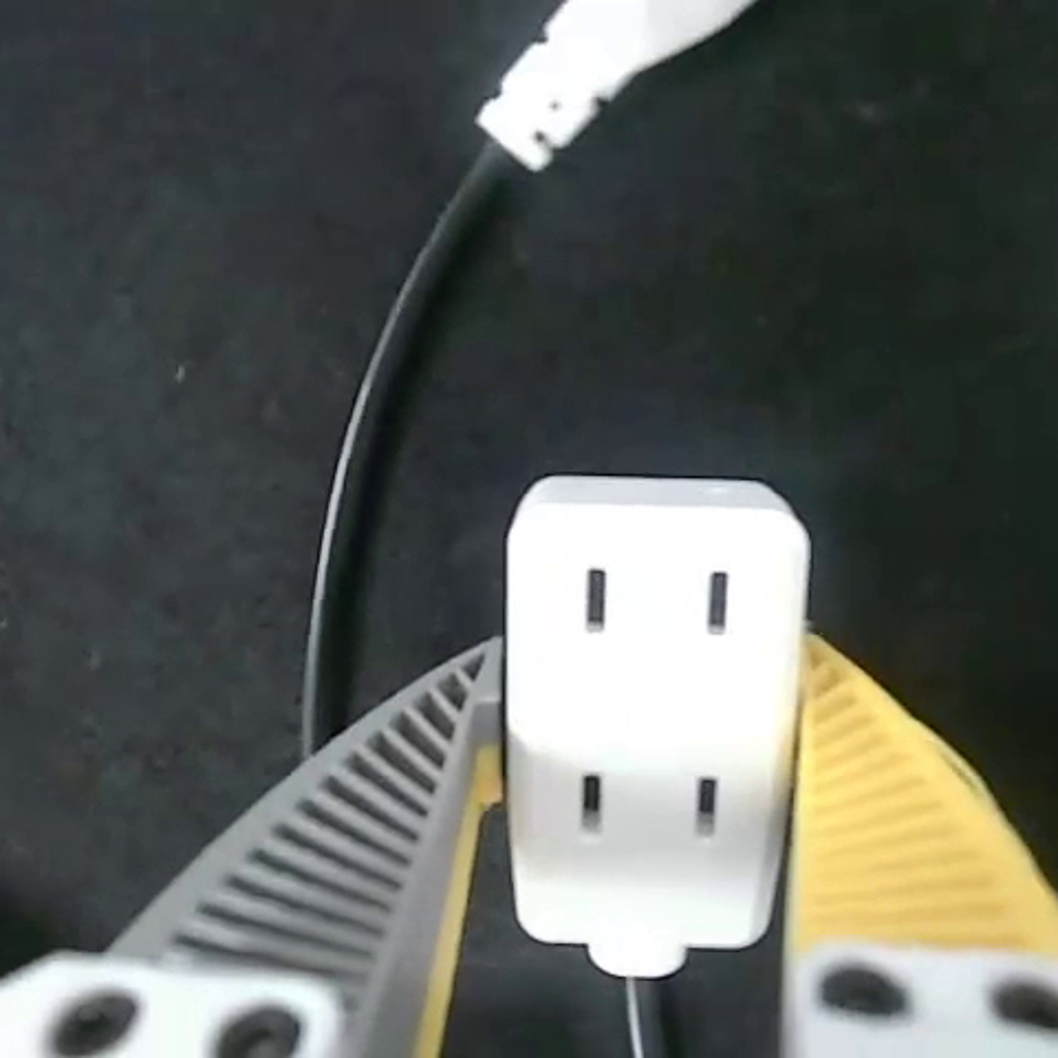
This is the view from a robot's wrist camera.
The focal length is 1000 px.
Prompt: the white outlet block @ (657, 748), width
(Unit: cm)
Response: 3.2

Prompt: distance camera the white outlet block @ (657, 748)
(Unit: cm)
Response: 11.0

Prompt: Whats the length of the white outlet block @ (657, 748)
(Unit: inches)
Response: 2.2

